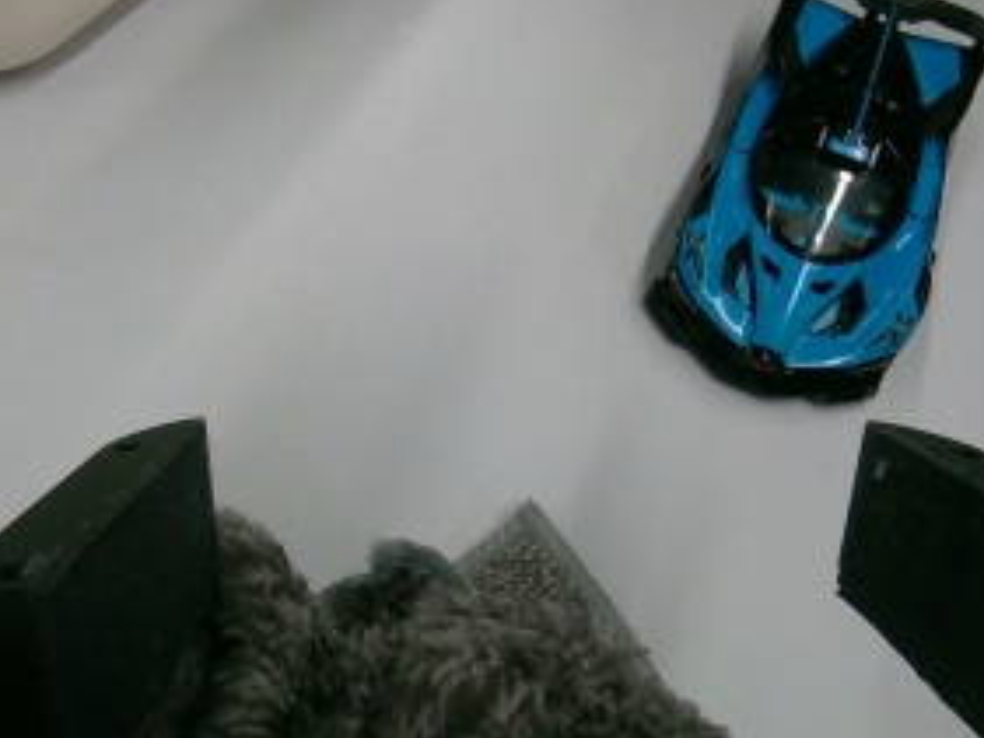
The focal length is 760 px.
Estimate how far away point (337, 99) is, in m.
0.252
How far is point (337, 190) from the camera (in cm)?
23.4
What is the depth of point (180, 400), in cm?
19.7
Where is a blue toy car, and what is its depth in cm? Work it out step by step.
Pixel: (789, 292)
Endpoints: (725, 140), (933, 234)
Size in pixels = √((933 - 725)² + (234 - 140)²) = 228 px
Actual size ≈ 6.3 cm
Distance = focal length × actual size / size in pixels = 760 × 6.3 / 228 = 21.0 cm
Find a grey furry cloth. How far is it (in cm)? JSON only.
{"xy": [393, 701], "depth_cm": 8.0}
